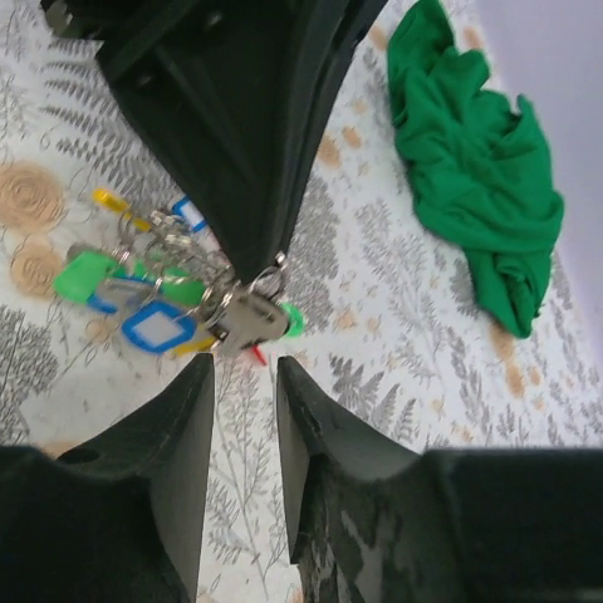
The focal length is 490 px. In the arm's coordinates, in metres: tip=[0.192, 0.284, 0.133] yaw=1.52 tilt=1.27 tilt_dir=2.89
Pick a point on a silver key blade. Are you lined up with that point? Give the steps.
Silver key blade: at (250, 315)
Spot straight below the gripper: (115, 413)
Offset right in the picture ≈ 0.011 m
Offset up in the picture ≈ 0.023 m
Picture right, in the arm's axes = (cos(yaw), sin(yaw)) = (cos(1.52), sin(1.52)) = (0.051, 0.999)
Picture up, in the arm's axes = (-sin(yaw), cos(yaw)) = (-0.999, 0.051)
Move = offset right × picture right + offset up × picture up = 0.011 × (0.051, 0.999) + 0.023 × (-0.999, 0.051) = (-0.022, 0.012) m
New position = tip + move = (0.192, 0.284) + (-0.022, 0.012) = (0.170, 0.296) m
Distance to move = √((-0.022)² + 0.012²) = 0.025 m
Lined up (within 0.02 m)? 0.025 ≥ 0.02, so no
